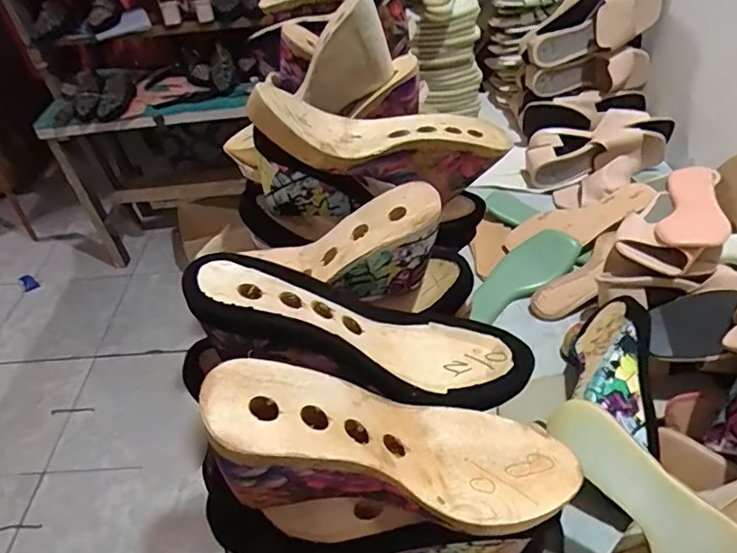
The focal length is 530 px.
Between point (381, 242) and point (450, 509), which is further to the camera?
point (381, 242)

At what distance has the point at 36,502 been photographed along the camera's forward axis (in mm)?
1320

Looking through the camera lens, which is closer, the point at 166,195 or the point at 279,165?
the point at 279,165

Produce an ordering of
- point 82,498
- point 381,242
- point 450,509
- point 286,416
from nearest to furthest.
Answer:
1. point 286,416
2. point 450,509
3. point 381,242
4. point 82,498

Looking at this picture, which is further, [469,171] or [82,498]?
[82,498]

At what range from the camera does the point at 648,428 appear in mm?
515

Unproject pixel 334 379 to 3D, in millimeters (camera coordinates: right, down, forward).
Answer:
(-20, 61, 315)

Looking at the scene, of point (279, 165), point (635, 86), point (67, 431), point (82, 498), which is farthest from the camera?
point (67, 431)

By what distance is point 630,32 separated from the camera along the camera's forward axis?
3.087ft

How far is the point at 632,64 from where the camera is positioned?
3.183ft

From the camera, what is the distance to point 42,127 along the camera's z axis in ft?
5.123

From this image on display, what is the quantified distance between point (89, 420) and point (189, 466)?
14.65 inches

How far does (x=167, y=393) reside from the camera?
153.3cm

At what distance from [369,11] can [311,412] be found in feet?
1.333

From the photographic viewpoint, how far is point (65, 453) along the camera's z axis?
141.5 cm

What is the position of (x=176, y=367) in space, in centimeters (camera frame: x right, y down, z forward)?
(-58.1, 27.5, 159.9)

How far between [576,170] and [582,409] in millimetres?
583

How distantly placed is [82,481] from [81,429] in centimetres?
17.4

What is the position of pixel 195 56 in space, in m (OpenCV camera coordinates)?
(-0.520, -0.660, 1.590)

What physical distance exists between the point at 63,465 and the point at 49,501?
100mm

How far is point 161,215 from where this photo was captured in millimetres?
2079

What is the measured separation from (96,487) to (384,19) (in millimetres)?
1290

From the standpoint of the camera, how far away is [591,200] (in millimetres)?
834
